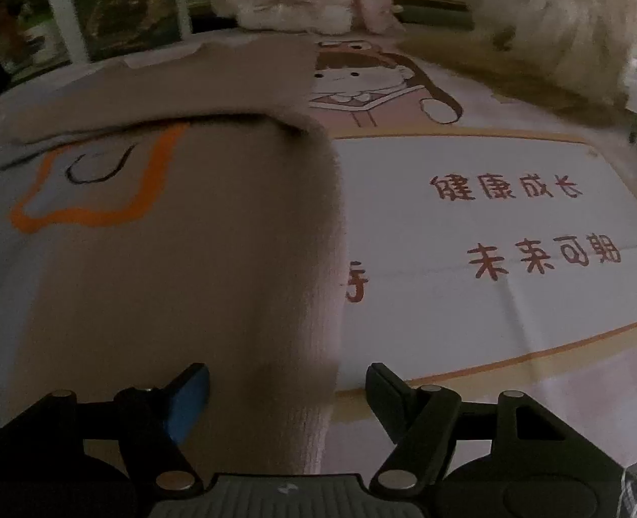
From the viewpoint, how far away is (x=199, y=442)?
124 millimetres

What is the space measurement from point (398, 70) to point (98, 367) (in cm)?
37.8

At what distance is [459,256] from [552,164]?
0.153 metres

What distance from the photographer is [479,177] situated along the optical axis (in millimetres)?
250

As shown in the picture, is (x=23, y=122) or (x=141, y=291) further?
(x=23, y=122)

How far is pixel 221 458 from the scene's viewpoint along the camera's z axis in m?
0.120

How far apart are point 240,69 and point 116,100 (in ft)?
0.398

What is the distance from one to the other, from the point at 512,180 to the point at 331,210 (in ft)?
0.490

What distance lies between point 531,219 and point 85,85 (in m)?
0.441

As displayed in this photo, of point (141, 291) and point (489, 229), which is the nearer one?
point (141, 291)

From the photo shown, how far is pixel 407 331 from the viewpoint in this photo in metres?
0.177

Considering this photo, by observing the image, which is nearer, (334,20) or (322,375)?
(322,375)

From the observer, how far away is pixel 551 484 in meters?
0.048

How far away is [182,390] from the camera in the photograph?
0.339 ft

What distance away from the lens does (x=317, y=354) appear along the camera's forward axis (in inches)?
5.63

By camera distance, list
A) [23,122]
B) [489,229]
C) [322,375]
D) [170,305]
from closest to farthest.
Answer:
[322,375]
[170,305]
[489,229]
[23,122]

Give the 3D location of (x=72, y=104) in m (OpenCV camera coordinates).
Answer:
(-0.246, -0.164, 0.302)

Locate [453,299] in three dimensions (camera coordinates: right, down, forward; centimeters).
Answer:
(7.1, 2.0, 18.8)

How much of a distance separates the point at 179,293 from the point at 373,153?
6.54 inches

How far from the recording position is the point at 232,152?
248 mm

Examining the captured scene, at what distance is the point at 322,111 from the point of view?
0.986ft

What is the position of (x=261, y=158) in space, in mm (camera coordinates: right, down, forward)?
(-37, -67, 244)

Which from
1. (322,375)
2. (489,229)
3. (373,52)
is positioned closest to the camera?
(322,375)
